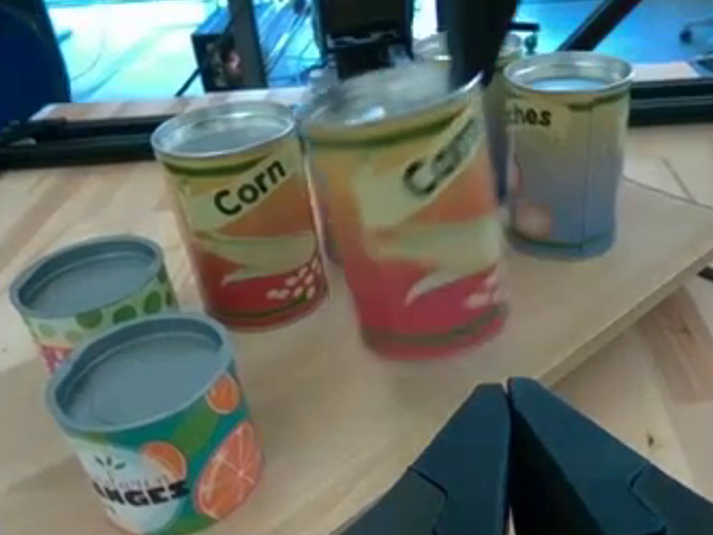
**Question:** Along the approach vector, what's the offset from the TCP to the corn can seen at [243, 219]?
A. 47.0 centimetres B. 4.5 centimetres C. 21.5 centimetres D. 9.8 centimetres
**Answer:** C

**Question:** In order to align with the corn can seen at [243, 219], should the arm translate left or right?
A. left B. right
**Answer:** A

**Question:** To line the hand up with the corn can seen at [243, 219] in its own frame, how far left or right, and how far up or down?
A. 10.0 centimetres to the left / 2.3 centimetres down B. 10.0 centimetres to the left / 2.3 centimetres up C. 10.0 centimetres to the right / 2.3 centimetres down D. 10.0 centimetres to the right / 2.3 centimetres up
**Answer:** A

